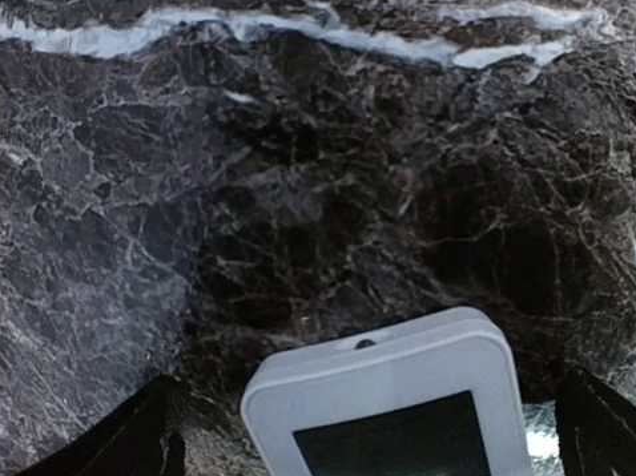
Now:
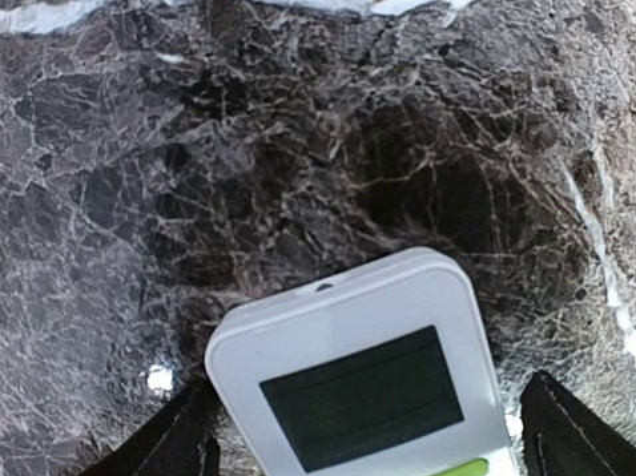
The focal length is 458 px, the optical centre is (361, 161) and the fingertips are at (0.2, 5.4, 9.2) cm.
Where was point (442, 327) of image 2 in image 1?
[478, 393]
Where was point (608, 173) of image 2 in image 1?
out of view
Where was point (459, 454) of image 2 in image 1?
out of view
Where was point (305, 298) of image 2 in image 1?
[345, 355]
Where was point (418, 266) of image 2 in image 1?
[460, 333]
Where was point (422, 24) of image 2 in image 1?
[504, 80]
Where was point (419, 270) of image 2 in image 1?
[461, 337]
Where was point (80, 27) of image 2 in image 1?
[144, 55]
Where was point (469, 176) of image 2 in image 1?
[537, 240]
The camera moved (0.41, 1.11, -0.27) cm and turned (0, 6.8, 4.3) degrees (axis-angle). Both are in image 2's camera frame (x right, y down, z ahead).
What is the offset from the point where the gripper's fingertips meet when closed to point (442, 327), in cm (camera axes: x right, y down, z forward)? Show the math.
Same point in image 1: (478, 393)
Lens distortion: too large to triangulate
Depth ≈ 8.3 cm
Right of the camera ≈ 1.6 cm
Down from the camera ≈ 3.2 cm
Offset = (right, down, depth) − fingertips = (1.6, 3.2, 8.3) − (0.2, 5.4, 9.2) = (1.4, -2.2, -0.9) cm
If I closed now, would that point be between the fingertips? no
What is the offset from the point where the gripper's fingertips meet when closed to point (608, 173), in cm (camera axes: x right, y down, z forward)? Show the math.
Same point in image 1: out of view, so can't triangulate
Depth ≈ 10.4 cm
Right of the camera ≈ 6.3 cm
Down from the camera ≈ 0.3 cm
Offset = (right, down, depth) − fingertips = (6.3, 0.3, 10.4) − (0.2, 5.4, 9.2) = (6.1, -5.1, 1.2) cm
If I closed now, would that point be between the fingertips? no
